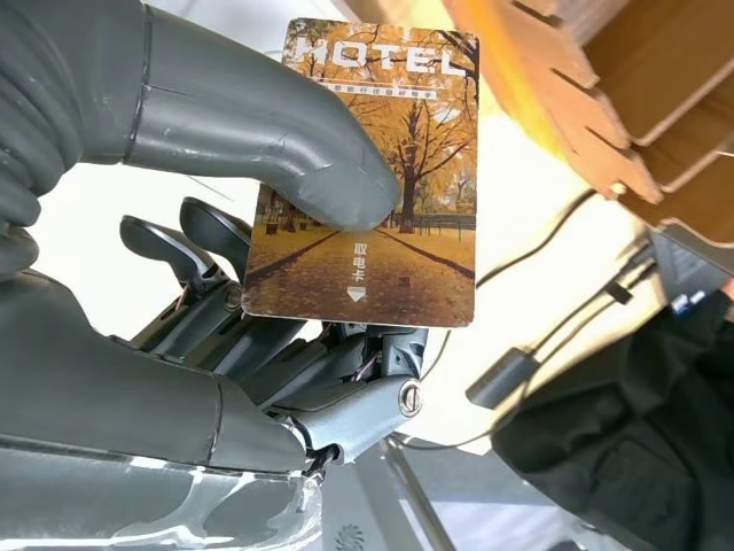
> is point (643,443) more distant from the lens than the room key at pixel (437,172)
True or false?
True
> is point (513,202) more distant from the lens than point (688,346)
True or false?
False
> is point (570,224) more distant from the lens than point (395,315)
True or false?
True
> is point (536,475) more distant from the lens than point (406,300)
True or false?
True
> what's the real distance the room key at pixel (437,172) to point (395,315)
39 mm
